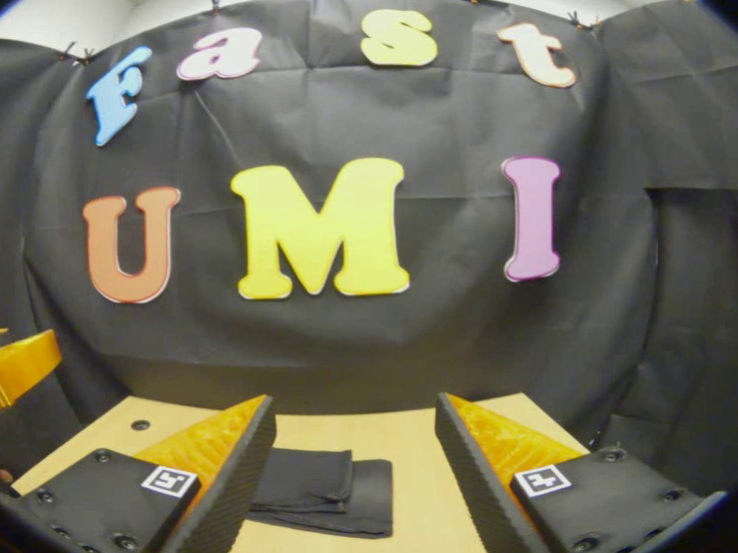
**Question:** I'd like the distance from the camera to point (496,48).
(a) 1250 mm
(b) 644 mm
**Answer:** b

**Question:** Tell me how far into the scene point (93,338) sits, measured from the camera.
(a) 441 mm
(b) 212 mm
(c) 637 mm
(d) 306 mm
**Answer:** c

**Question:** Work out how far point (270,250) is from the camera's viewpoint.
(a) 668 mm
(b) 237 mm
(c) 335 mm
(d) 473 mm
**Answer:** a

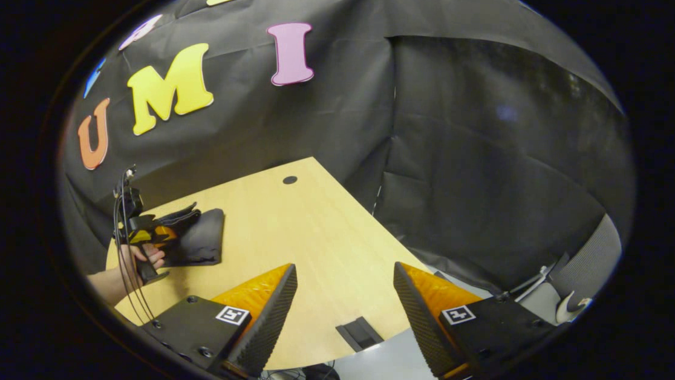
**Question:** I'd like the distance from the camera to point (433,74).
(a) 299 mm
(b) 2015 mm
(c) 1067 mm
(d) 565 mm
**Answer:** d

**Question:** Tell me how far into the scene point (316,133) sits, measured from the camera.
(a) 384 mm
(b) 793 mm
**Answer:** b

**Question:** Work out how far point (443,264) is from the camera's viewpoint.
(a) 460 mm
(b) 940 mm
(c) 1922 mm
(d) 3928 mm
**Answer:** b

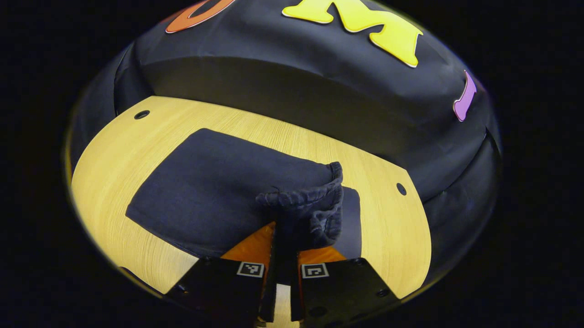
**Question:** I'd like the distance from the camera to point (355,267).
(a) 263 mm
(b) 104 mm
(c) 65 mm
(d) 165 mm
**Answer:** c

**Question:** Tell me how far into the scene point (357,217) sits, measured from the camera.
(a) 226 mm
(b) 85 mm
(c) 370 mm
(d) 138 mm
**Answer:** a

**Question:** Work out how far point (346,240) is from the camera's viewpoint.
(a) 131 mm
(b) 369 mm
(c) 261 mm
(d) 185 mm
**Answer:** d

